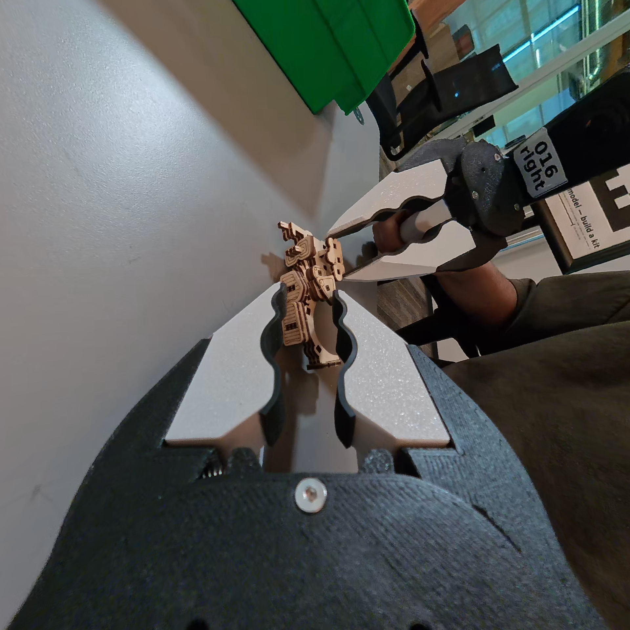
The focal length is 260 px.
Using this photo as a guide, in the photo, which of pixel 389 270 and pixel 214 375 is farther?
pixel 389 270

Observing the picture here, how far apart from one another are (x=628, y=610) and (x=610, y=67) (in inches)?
208.41

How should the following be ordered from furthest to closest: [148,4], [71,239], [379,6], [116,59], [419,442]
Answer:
1. [379,6]
2. [148,4]
3. [116,59]
4. [71,239]
5. [419,442]

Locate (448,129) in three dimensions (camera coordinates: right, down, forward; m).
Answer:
(1.579, -2.206, 3.137)

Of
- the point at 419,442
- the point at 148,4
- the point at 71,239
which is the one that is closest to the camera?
the point at 419,442

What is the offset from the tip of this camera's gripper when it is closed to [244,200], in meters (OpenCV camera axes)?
(-0.043, -0.056, 0.009)

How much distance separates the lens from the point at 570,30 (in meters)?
3.448

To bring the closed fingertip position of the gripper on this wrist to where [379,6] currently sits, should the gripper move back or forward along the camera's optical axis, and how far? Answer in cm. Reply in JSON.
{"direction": "forward", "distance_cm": 4.0}

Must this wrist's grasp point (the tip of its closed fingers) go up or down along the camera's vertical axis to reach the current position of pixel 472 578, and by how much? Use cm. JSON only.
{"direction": "down", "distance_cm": 5.5}

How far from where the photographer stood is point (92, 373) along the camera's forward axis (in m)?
0.087

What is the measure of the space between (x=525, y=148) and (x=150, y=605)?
0.281m

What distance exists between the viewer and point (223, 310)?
0.131 metres

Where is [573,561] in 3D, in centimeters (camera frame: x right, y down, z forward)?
(17.7, 16.9, 18.1)

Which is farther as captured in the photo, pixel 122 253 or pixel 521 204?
pixel 521 204

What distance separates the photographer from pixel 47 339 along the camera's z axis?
0.081 meters

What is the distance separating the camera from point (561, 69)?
2.595 m

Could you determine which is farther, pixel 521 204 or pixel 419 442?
pixel 521 204

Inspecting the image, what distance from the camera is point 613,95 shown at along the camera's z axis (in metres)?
0.135

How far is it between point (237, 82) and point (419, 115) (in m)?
1.575

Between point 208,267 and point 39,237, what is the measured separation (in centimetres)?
5.8

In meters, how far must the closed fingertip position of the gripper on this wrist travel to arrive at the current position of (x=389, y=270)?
0.053

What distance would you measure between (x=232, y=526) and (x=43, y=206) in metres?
0.114

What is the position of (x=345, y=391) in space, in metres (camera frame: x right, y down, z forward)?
(0.009, 0.022, 0.076)

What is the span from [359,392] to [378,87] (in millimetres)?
1776

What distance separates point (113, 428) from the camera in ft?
0.286

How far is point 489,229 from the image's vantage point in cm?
19.1

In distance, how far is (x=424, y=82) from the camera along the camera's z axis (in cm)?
159.1
